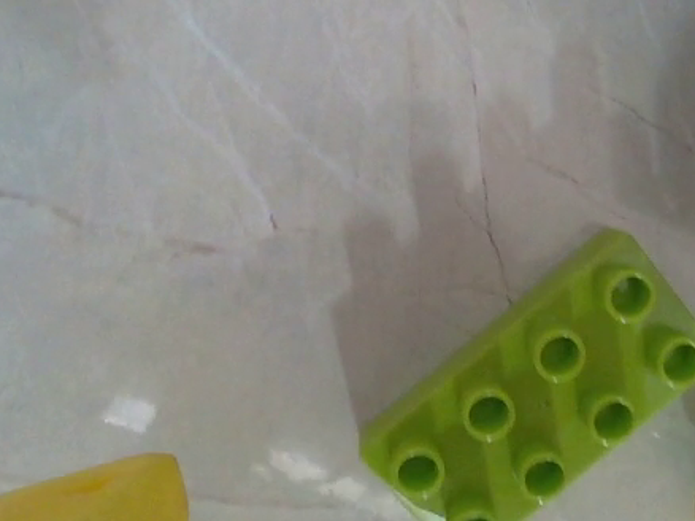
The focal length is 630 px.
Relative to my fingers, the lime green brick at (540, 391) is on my right.
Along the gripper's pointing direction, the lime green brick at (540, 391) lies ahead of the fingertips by 0.022 m.
